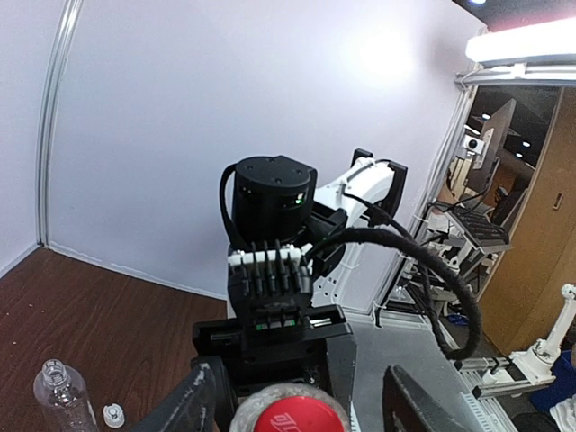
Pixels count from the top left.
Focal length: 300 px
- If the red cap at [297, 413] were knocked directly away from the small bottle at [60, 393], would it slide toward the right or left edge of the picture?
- right
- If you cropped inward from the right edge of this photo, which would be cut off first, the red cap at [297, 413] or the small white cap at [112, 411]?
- the red cap
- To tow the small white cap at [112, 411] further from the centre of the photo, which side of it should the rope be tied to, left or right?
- left
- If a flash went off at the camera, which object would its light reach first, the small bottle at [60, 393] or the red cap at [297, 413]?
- the red cap
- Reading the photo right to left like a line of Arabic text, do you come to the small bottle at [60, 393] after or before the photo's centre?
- after
